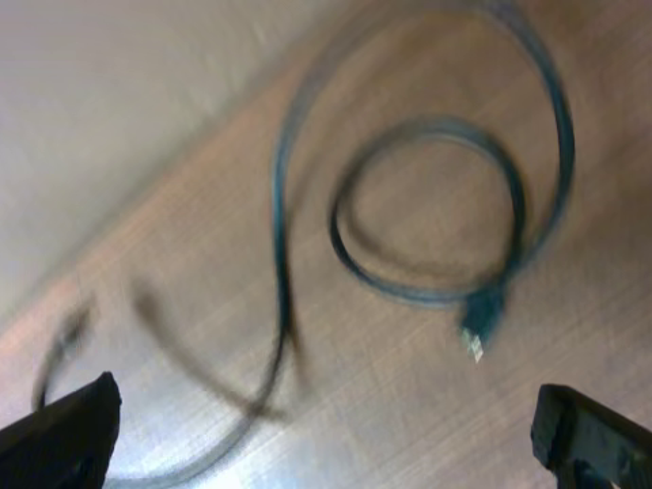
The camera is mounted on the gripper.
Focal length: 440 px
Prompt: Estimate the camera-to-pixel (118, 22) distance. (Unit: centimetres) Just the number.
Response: 21.2

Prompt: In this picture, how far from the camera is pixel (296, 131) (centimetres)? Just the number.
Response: 26.1

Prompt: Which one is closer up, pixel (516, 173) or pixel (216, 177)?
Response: pixel (516, 173)

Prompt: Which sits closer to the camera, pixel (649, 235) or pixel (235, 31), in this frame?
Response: pixel (649, 235)

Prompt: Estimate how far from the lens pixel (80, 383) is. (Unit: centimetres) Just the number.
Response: 26.9

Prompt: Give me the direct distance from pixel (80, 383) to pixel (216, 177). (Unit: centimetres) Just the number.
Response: 15.1

